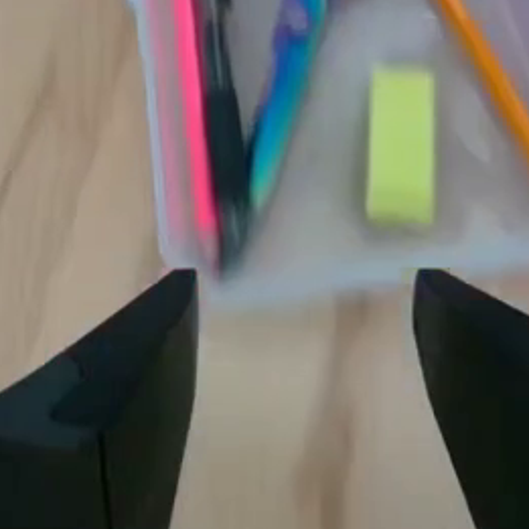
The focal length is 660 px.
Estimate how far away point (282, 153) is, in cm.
20.8
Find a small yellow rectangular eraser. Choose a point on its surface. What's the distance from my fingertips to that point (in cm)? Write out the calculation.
Where the fingertips would meet: at (306, 292), depth ≈ 10.9 cm
Small yellow rectangular eraser: at (404, 88), depth ≈ 20.9 cm
Forward = object depth - fingertip depth = 20.9 - 10.9 = 10.0 cm
Right of the fingertips ≈ 4.1 cm
Down from the fingertips ≈ -4.8 cm
Distance = sqrt(forward^2 + right^2 + down^2) = sqrt(10.0^2 + 4.1^2 + (-4.8)^2) = 11.8 cm
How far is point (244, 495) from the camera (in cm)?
16.9
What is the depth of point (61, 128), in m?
0.217
